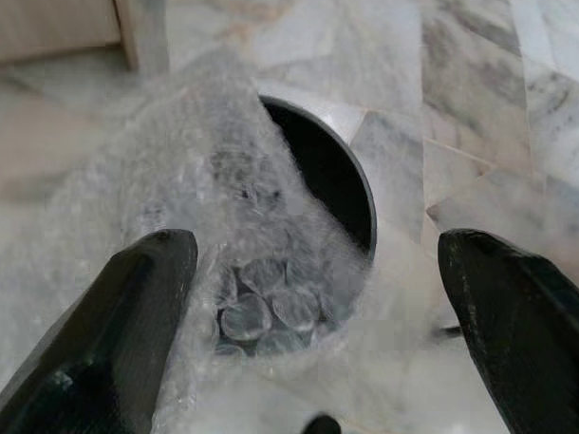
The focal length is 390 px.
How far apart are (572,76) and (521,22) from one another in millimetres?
205

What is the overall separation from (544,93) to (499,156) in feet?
0.829

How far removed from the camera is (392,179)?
2.691 feet

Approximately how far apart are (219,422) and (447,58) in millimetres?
920

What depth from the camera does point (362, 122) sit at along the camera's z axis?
0.825 m

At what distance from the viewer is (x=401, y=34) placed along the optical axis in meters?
0.898

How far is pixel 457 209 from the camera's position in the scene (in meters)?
0.854

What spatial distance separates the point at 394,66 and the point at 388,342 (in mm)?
601

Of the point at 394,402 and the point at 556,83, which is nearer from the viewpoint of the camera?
the point at 394,402

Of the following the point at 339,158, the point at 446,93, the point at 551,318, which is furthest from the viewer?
the point at 446,93

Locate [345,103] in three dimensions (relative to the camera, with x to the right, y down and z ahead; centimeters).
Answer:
(12.1, -24.4, 82.4)

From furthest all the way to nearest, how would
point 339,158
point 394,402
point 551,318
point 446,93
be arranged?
point 446,93, point 394,402, point 339,158, point 551,318

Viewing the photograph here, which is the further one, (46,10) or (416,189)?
(416,189)

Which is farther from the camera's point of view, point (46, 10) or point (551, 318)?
point (46, 10)

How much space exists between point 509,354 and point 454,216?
0.840m

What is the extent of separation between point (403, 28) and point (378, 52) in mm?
104

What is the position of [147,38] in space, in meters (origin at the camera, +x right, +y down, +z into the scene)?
(-0.274, -0.344, 0.736)

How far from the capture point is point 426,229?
821 mm

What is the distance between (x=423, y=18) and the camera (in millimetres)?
925

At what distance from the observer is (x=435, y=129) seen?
877 millimetres

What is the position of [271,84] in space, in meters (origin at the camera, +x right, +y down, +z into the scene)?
(-0.037, -0.273, 0.788)

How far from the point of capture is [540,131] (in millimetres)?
969

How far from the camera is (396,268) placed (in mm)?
779
